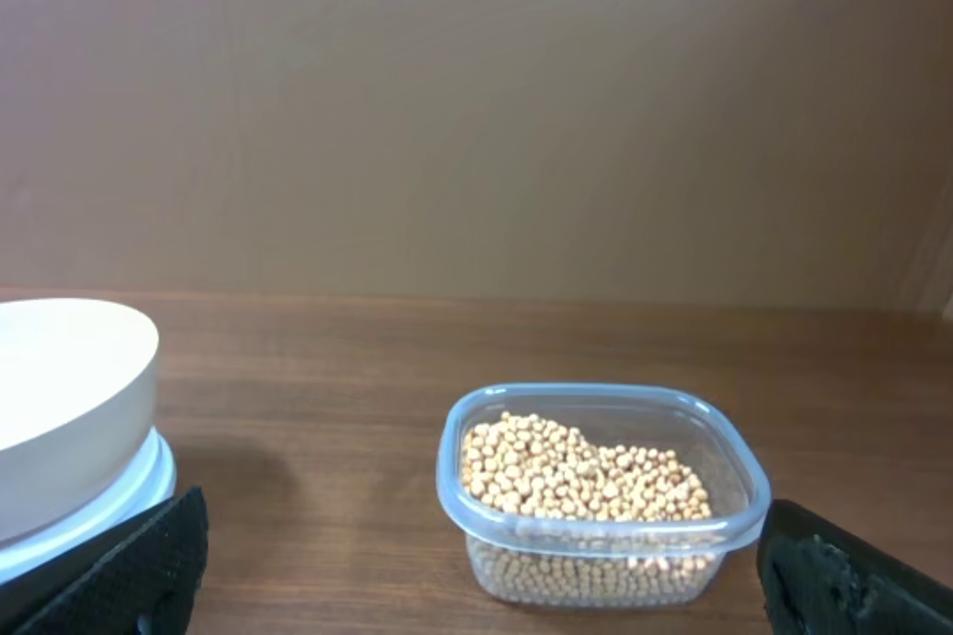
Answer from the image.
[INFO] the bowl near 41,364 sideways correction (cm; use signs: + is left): +28
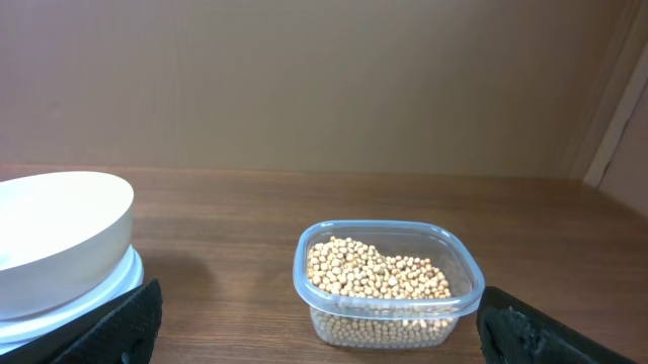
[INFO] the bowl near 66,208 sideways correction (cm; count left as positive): +28
